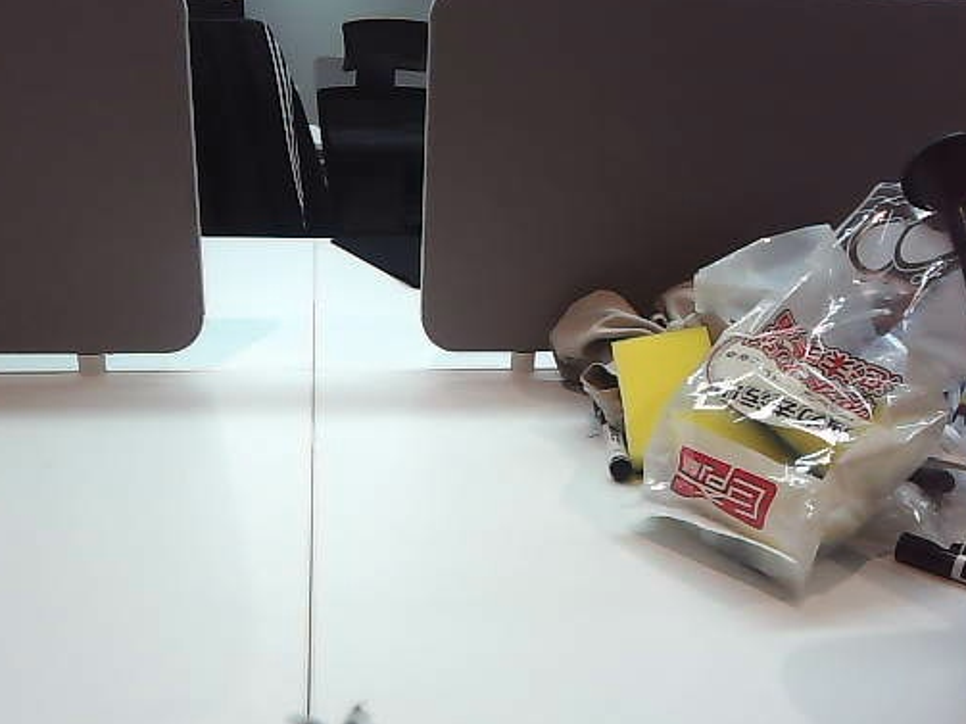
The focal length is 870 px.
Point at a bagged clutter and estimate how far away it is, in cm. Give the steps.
Location: (813, 410)
Endpoints: (739, 319), (919, 463)
Apparent span = √((919 − 739)² + (463 − 319)²) = 231 px
True span ≈ 13.9 cm
Depth = focal length × true span / apparent span = 870 × 13.9 / 231 = 52.4 cm
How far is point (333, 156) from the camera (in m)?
3.050
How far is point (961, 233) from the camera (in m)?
0.493
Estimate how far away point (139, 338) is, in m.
0.787
